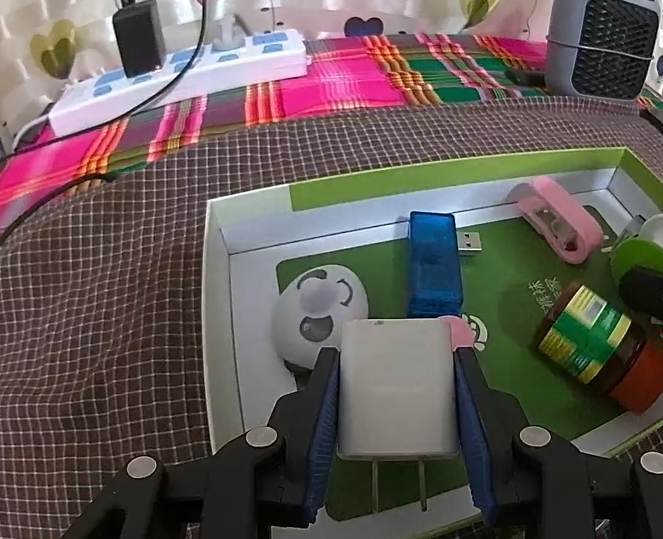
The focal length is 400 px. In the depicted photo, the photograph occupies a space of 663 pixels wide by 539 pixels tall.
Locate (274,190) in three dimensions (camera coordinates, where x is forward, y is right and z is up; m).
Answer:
(0.173, -0.025, 0.034)

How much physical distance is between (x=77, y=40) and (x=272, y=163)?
1.106ft

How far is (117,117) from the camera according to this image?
1.008 ft

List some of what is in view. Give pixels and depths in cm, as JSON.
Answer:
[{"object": "white round gadget", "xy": [310, 308], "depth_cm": 14.6}, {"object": "blue USB stick", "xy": [431, 261], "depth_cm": 16.4}, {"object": "black charger", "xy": [140, 38], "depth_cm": 28.6}, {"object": "red lid", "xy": [645, 376], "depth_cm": 11.4}, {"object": "pink clip", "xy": [560, 220], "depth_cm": 17.2}, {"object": "white plug adapter", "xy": [394, 387], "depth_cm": 10.4}]

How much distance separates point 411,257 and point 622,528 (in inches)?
5.13

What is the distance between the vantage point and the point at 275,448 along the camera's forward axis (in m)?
0.075

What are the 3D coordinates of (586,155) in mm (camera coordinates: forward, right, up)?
(189, 143, 65)

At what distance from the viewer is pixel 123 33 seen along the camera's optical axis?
0.276m

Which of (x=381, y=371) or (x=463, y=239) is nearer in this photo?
(x=381, y=371)

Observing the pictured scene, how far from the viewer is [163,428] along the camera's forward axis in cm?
13.8

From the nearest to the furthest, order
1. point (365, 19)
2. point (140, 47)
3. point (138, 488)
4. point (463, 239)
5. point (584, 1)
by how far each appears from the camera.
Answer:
1. point (138, 488)
2. point (463, 239)
3. point (584, 1)
4. point (140, 47)
5. point (365, 19)

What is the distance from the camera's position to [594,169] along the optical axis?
0.649 feet

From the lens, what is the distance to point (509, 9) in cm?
38.0

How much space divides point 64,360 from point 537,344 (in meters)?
0.210

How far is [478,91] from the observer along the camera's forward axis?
11.92 inches

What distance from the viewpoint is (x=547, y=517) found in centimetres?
5.0

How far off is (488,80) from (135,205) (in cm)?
31.6

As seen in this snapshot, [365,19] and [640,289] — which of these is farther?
[365,19]
